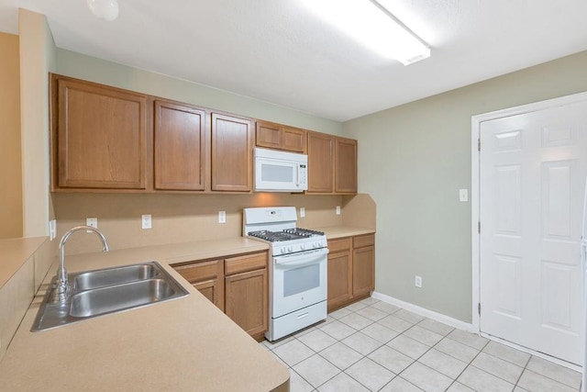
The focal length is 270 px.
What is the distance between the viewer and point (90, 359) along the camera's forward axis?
0.78m

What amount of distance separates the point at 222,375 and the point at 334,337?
210 centimetres

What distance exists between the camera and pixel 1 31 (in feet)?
5.65

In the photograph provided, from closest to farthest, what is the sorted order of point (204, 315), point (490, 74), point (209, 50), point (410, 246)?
point (204, 315), point (209, 50), point (490, 74), point (410, 246)

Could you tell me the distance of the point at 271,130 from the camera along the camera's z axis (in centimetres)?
281

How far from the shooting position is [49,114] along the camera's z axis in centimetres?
168

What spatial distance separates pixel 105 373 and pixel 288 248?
1844 mm

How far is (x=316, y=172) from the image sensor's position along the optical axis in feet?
10.6

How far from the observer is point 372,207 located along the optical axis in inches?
139

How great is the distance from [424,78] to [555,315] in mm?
2257

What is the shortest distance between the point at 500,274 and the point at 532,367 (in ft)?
2.36

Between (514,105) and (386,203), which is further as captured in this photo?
(386,203)

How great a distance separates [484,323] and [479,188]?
1.28 m

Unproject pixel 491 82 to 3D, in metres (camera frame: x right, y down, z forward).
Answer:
(1.84, -1.06, 2.47)

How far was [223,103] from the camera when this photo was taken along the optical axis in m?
2.79

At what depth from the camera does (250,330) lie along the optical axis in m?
2.31

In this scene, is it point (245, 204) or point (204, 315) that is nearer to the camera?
point (204, 315)

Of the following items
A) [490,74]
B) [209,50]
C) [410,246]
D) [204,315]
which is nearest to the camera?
[204,315]

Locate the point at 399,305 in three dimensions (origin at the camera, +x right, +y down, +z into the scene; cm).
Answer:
(128, 131, 321)

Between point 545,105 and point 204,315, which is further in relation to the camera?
point 545,105

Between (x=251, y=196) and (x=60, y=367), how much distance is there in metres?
2.33

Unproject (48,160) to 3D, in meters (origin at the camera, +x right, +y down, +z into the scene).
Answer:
(-1.53, -0.22, 1.66)

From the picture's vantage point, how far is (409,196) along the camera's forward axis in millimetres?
3135
